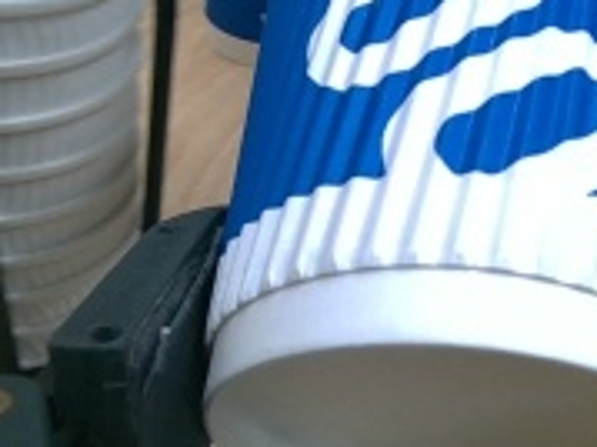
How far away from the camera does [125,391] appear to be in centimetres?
6.7

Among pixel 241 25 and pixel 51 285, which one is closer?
pixel 51 285

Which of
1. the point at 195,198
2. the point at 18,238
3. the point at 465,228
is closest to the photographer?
the point at 465,228

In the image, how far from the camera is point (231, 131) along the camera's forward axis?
36.3cm

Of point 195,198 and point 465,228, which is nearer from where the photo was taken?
point 465,228

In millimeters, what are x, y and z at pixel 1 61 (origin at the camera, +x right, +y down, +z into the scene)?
(-63, -35, 164)

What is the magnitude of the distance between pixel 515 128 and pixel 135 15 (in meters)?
0.146

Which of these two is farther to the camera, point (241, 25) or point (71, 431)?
point (241, 25)

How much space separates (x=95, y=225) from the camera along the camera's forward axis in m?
0.214

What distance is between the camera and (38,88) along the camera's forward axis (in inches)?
6.83

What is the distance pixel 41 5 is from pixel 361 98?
11.5cm

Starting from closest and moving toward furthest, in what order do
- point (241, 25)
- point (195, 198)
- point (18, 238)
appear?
point (18, 238) < point (195, 198) < point (241, 25)

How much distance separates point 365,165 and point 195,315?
0.027 m

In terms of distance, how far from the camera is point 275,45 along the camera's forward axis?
0.082 metres

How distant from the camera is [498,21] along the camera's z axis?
6.8 centimetres

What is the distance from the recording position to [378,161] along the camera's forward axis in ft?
0.212

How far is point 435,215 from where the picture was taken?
0.200 feet

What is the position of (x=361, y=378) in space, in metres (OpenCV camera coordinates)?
(0.006, 0.014, 0.065)

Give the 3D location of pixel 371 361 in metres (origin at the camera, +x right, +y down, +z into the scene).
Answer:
(0.006, 0.012, 0.062)

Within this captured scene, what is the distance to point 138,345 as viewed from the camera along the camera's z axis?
6.8 cm
